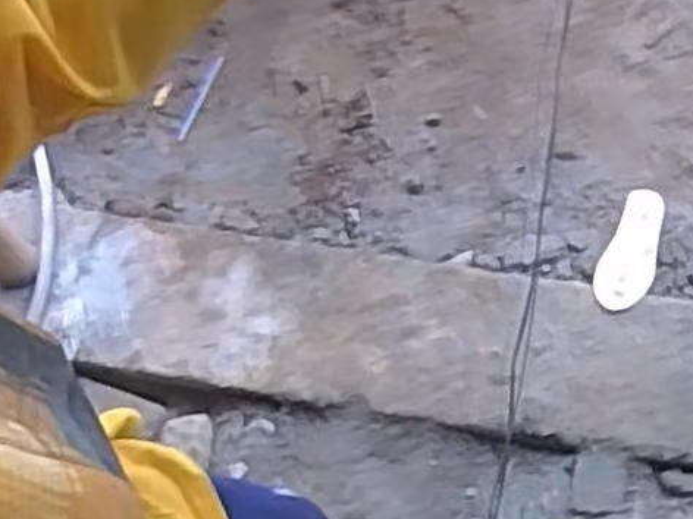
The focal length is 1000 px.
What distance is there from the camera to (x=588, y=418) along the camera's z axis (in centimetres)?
156.4

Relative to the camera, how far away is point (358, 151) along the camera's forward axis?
6.049 feet

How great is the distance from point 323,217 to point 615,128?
572 millimetres

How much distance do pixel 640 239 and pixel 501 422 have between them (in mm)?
410

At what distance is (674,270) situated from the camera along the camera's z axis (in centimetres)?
169.1

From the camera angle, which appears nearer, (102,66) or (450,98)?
(102,66)

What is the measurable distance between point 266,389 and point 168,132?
55.7 centimetres

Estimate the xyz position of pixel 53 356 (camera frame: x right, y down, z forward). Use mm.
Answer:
(-128, 43, 467)

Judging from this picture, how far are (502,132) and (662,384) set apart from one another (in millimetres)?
557

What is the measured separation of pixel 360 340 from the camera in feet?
5.36

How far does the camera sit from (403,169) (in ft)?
5.99

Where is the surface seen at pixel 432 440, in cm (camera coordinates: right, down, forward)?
(13.9, 28.5, 158.9)

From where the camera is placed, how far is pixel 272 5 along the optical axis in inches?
78.51

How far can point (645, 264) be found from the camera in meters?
1.67

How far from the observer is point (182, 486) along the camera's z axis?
2.085 ft

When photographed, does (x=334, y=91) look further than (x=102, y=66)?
Yes

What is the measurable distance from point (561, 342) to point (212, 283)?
586mm

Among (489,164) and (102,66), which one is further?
(489,164)

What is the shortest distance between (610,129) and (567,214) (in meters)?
0.21

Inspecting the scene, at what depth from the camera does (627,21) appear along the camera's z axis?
1.94 metres

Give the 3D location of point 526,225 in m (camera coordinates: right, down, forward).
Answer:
(0.318, -0.061, 1.738)
